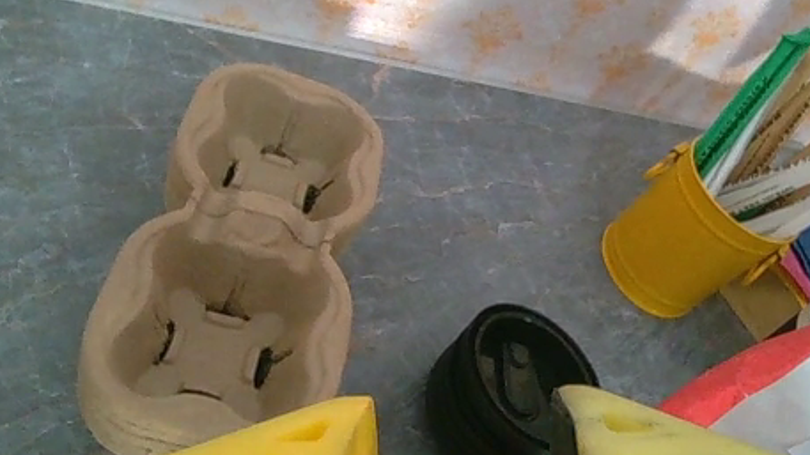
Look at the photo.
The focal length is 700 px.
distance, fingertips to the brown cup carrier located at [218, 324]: 276 millimetres
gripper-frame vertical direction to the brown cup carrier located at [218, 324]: down
